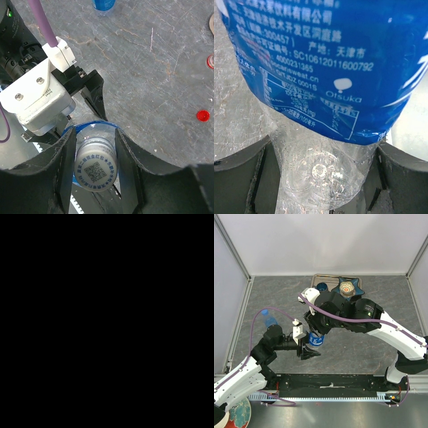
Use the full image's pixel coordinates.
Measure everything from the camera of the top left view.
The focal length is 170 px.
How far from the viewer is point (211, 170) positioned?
0.112 feet

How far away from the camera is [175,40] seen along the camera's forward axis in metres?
0.488

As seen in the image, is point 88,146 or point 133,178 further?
point 88,146

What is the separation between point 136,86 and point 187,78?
0.140 metres

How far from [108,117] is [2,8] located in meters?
0.386

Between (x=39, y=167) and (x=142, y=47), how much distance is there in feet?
1.576

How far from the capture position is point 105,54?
1.625 feet

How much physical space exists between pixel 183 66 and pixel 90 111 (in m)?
0.285

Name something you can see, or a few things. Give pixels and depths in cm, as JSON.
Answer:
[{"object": "white cap", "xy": [94, 171], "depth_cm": 11.3}]

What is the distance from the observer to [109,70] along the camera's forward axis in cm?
49.5

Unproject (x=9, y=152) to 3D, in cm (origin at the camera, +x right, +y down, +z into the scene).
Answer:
(-29.2, 13.5, 50.1)

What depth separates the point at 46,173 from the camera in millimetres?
61

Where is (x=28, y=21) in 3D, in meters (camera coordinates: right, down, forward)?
(-0.235, -0.256, 0.504)

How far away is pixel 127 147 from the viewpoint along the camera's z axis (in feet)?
0.329

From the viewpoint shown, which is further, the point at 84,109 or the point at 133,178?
the point at 84,109

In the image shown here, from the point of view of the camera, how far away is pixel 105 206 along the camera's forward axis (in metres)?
0.491

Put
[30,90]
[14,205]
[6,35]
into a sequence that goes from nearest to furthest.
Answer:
1. [14,205]
2. [30,90]
3. [6,35]

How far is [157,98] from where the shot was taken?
1.605 feet
